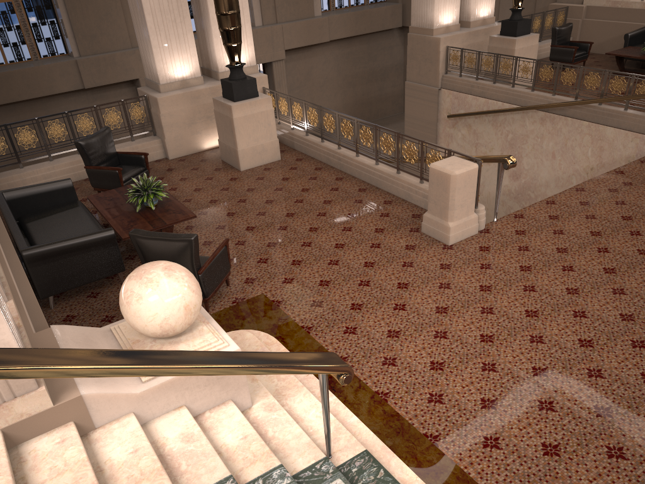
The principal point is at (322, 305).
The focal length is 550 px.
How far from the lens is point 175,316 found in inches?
131

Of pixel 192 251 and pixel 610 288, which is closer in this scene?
pixel 192 251

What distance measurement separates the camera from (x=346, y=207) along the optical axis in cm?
706

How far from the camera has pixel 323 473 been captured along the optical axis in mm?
3285

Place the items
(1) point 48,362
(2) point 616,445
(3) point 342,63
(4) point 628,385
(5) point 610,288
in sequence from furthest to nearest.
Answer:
(3) point 342,63, (5) point 610,288, (4) point 628,385, (2) point 616,445, (1) point 48,362

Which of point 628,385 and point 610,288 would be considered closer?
point 628,385

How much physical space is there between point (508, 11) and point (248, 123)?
10784mm

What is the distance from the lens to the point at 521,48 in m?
10.6

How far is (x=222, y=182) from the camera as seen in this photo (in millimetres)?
8053

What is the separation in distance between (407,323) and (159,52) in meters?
6.31

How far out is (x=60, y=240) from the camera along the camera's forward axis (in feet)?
17.3

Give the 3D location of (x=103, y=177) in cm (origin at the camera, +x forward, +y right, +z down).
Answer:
(757, -298, -175)

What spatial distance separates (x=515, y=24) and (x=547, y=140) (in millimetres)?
2448

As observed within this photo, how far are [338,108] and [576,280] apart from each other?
15.3 metres

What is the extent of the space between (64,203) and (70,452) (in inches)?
189

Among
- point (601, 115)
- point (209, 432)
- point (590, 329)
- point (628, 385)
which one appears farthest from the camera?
point (601, 115)

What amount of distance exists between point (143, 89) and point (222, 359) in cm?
783

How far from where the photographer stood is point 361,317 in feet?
16.6

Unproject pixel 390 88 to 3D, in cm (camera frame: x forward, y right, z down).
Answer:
(1989, 245, -778)

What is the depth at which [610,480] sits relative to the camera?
346cm

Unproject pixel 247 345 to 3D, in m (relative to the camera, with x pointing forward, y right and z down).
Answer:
(4.60, -0.62, 0.33)

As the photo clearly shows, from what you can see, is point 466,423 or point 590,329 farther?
point 590,329

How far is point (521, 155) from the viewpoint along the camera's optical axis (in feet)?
34.3
